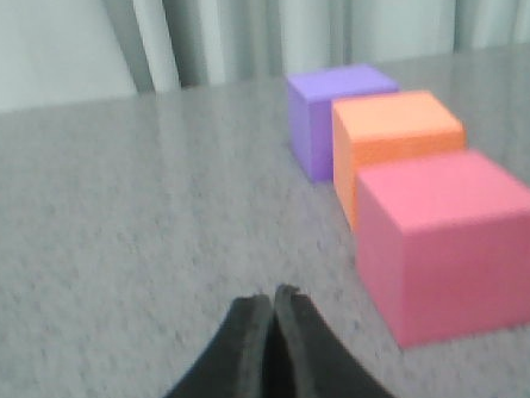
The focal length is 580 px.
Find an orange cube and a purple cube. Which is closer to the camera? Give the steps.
Orange cube: pixel (381, 129), depth ~ 30.7 cm
Purple cube: pixel (312, 91), depth ~ 37.8 cm
Compare the depths: 30.7 < 37.8
Closer to the camera: orange cube
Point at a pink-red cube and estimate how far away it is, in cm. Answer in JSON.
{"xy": [453, 231], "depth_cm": 21.9}
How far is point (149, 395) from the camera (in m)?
0.233
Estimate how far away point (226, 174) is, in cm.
41.4
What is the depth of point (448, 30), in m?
0.648
